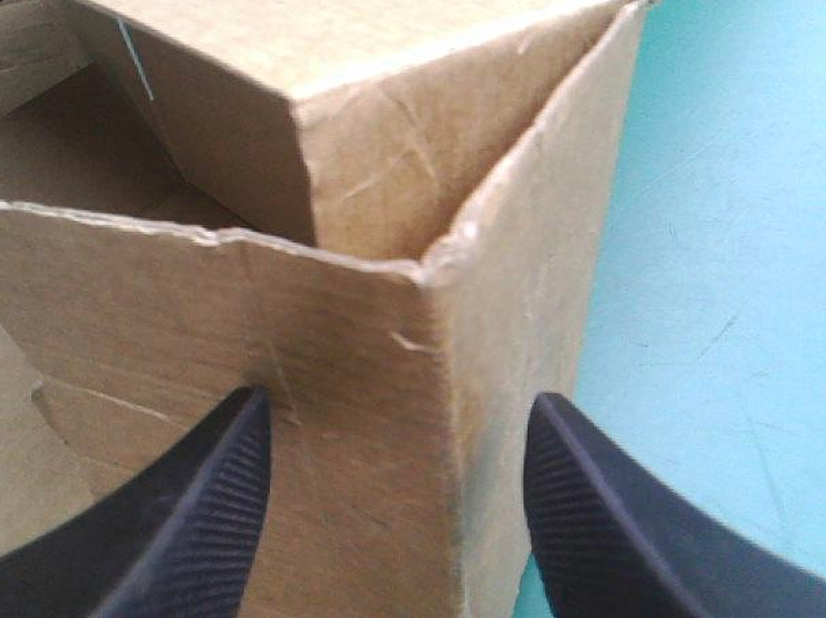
Give the along-axis distance from the fingertip plane to the box at (x=143, y=305). 0.9 centimetres
How far apart sideways are the gripper tips and the box at (x=143, y=305), and in what direction? 4.7 centimetres to the left
How much do I need to move up or down, in my own frame, to center the gripper on the box at (x=143, y=305)? 2.2 centimetres up
